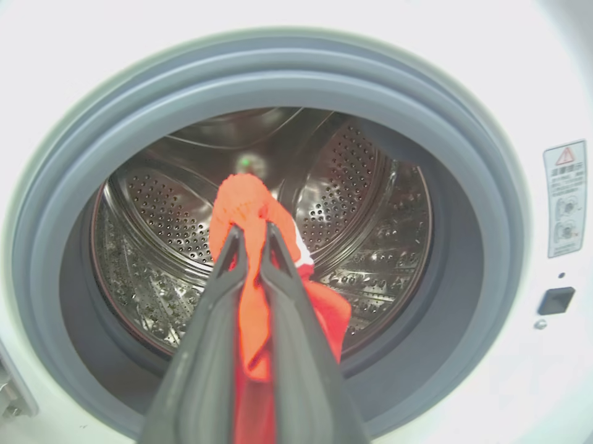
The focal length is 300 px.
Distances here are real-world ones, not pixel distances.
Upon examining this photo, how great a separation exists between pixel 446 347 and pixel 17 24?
348 mm

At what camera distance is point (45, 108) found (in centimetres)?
13.7

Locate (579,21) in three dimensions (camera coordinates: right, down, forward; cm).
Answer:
(13.4, -9.5, 14.4)

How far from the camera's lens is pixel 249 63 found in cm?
14.4

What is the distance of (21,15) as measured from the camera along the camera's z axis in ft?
0.379

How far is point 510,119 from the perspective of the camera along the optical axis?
17.6 cm

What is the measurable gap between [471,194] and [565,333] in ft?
0.534

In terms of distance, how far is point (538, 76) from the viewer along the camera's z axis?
165mm

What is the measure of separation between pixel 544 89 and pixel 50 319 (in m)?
0.331

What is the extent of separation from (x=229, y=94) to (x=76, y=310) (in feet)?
0.609

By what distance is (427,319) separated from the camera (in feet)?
0.945

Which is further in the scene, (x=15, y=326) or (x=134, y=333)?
(x=134, y=333)

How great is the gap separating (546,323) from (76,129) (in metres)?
0.350

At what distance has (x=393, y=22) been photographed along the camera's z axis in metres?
0.146

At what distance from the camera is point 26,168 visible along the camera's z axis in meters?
0.147

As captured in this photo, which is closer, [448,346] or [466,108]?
[466,108]

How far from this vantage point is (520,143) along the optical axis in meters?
0.183

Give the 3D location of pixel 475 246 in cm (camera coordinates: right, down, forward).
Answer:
(11.9, 1.7, 21.4)

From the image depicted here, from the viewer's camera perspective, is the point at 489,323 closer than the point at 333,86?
No

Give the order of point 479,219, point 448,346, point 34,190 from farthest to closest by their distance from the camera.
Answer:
point 448,346, point 479,219, point 34,190

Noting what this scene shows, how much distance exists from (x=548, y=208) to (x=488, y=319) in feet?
0.286

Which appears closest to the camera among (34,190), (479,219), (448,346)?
(34,190)

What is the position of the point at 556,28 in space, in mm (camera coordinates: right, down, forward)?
(127, -95, 151)
